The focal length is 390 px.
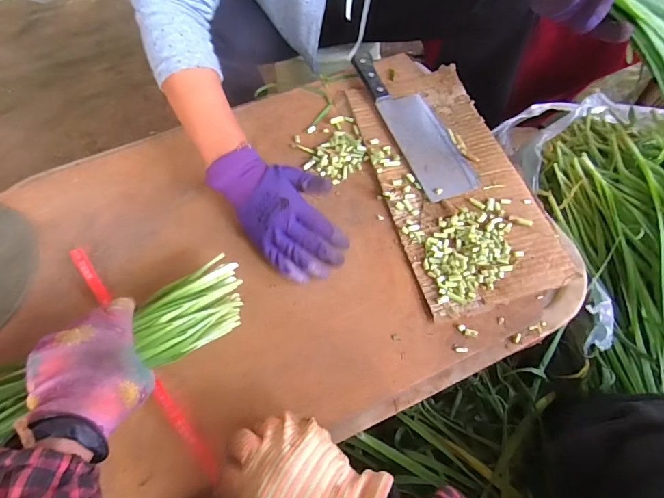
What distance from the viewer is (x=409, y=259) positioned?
44.3 centimetres

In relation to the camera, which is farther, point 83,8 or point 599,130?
point 83,8

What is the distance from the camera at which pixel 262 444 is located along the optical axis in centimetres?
30.1

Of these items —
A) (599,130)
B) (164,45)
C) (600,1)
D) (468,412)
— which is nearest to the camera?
(600,1)

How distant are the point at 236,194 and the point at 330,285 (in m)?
0.150

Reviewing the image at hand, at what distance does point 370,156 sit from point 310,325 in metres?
0.235

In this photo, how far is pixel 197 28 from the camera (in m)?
0.439

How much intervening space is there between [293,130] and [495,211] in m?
0.289

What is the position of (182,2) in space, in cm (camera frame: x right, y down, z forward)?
(-16.2, -26.8, 42.0)

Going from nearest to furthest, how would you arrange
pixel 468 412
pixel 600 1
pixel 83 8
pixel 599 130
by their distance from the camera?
pixel 600 1 → pixel 468 412 → pixel 599 130 → pixel 83 8

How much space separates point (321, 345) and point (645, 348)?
37.9 centimetres

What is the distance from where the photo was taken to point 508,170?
1.604 feet

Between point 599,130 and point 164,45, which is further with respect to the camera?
point 599,130

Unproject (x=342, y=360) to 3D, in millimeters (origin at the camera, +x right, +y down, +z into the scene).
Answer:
(12, 116, 404)

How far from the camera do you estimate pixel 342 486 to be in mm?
293

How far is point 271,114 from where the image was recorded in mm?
559

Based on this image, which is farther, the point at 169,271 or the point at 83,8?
the point at 83,8

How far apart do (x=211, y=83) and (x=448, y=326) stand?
377mm

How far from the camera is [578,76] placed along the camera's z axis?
0.797m

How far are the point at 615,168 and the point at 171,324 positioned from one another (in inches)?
22.06

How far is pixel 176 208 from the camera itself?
49.4 centimetres

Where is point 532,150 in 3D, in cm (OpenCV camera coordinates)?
(28.1, -13.8, 54.2)

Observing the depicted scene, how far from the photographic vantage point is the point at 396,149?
0.511m
